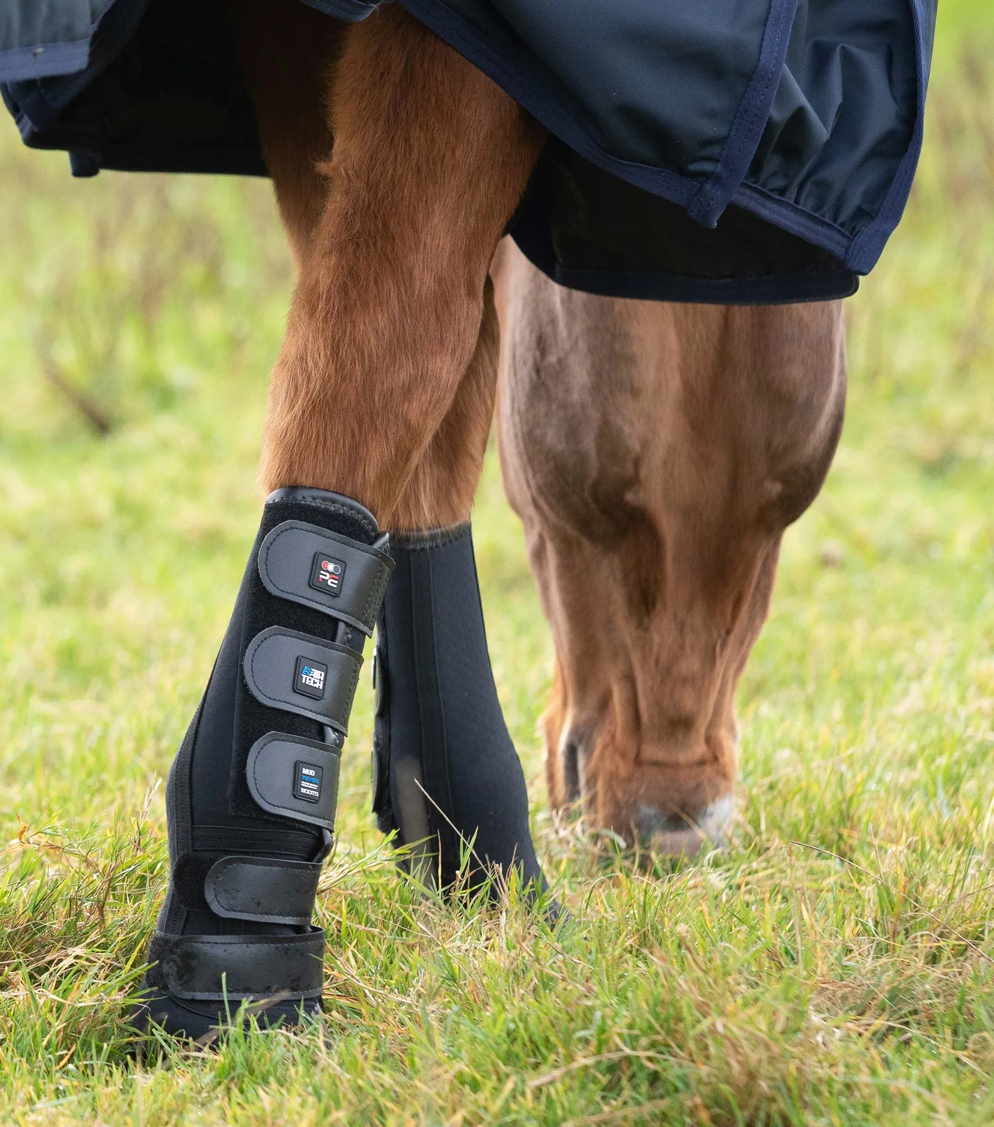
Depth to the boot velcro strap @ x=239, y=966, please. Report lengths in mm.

1478mm.

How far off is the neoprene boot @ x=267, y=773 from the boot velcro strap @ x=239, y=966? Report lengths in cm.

13.7cm.

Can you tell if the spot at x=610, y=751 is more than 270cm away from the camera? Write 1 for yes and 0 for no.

0

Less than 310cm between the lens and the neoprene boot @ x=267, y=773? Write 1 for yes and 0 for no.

1

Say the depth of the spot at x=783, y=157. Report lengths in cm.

147.6cm.

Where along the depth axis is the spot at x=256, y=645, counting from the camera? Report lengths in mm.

1495mm.

